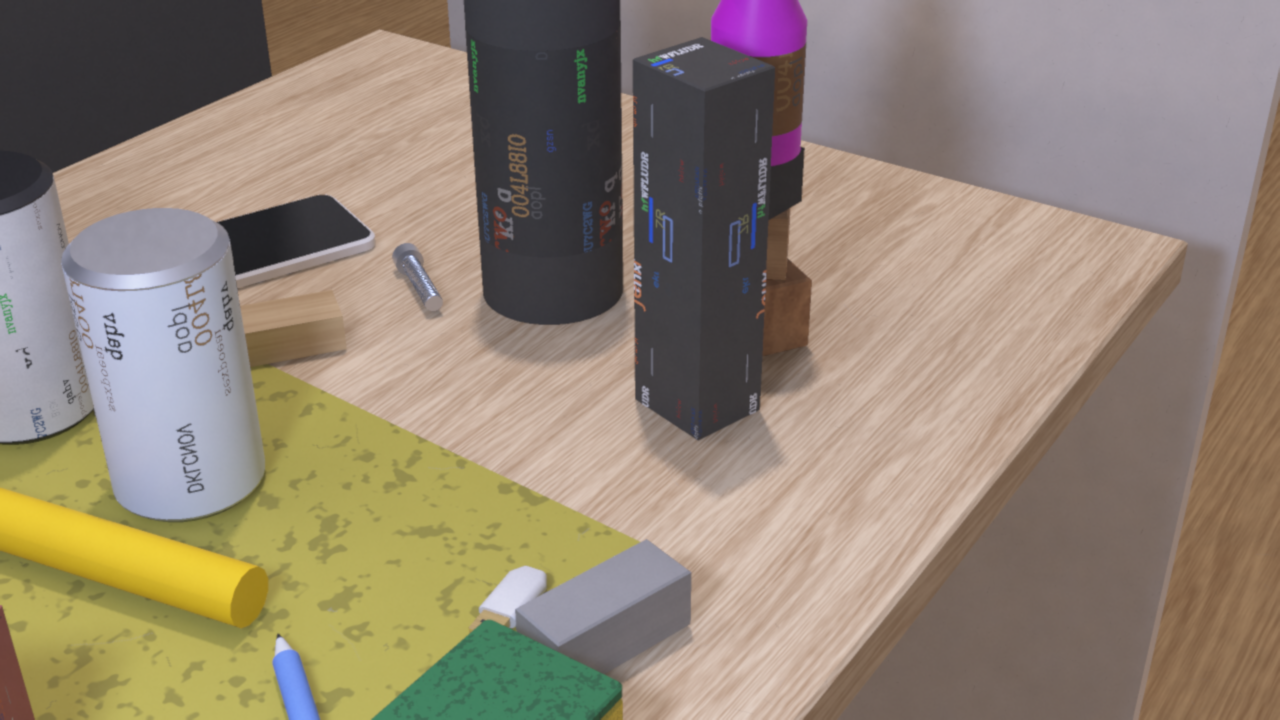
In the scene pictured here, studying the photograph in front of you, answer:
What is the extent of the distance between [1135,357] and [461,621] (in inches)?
23.45

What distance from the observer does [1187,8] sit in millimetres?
930

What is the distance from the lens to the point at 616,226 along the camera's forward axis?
32.11 inches

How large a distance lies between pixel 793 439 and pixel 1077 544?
0.495 m

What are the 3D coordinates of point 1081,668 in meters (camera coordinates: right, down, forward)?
(0.335, 0.234, 1.200)

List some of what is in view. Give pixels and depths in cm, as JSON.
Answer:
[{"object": "can", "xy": [166, 362], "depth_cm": 63.4}, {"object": "block", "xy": [293, 328], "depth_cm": 78.3}]

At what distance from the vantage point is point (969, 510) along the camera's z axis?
0.689m

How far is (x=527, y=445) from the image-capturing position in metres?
0.730

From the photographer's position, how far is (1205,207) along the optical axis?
38.53 inches

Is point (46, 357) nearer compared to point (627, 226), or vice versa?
point (46, 357)

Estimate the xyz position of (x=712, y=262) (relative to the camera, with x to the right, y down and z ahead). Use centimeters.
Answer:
(3.1, -4.2, 68.5)

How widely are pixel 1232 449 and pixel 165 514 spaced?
176.3 cm

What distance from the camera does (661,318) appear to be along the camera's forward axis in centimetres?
71.9

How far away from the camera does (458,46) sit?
1276 millimetres

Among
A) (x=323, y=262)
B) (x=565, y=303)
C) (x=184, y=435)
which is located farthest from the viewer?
(x=323, y=262)

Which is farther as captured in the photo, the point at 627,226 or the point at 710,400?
the point at 627,226

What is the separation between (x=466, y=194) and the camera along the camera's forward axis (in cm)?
95.0

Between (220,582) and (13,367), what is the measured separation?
0.563ft
